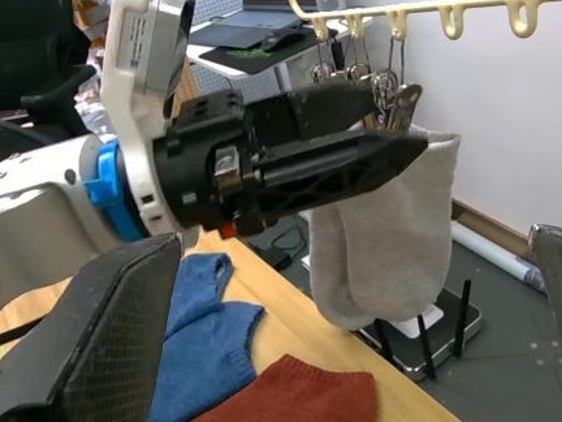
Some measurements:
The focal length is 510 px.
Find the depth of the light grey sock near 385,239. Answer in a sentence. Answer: The light grey sock near 385,239 sits about 31.9 cm away.
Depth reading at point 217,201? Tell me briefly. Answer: Roughly 21.7 cm.
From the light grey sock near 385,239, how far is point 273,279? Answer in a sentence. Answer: The distance is about 18.9 cm.
